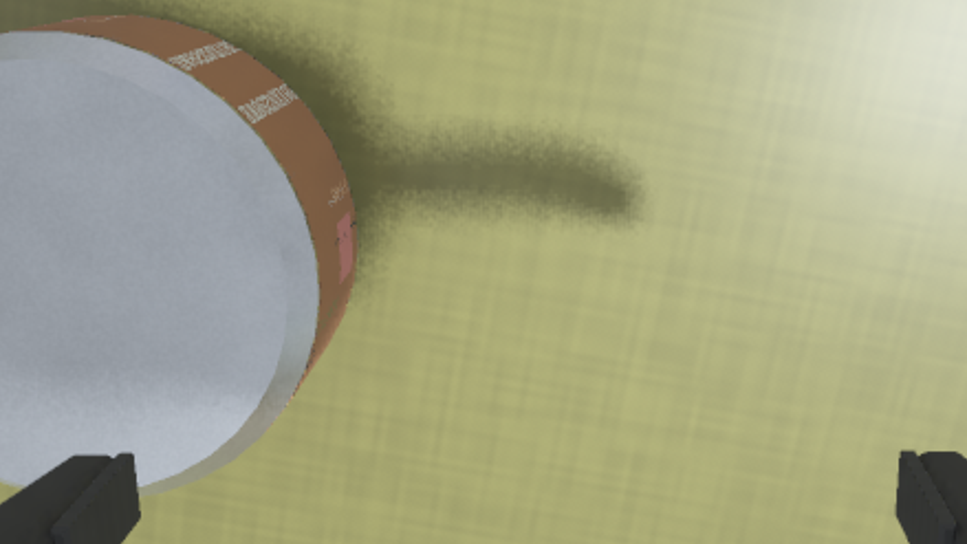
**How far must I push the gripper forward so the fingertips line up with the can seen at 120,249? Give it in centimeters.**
5.6 cm

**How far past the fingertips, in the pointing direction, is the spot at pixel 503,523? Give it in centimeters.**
9.0 cm

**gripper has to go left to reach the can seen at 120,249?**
yep

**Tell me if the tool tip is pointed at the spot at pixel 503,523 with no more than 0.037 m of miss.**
nope

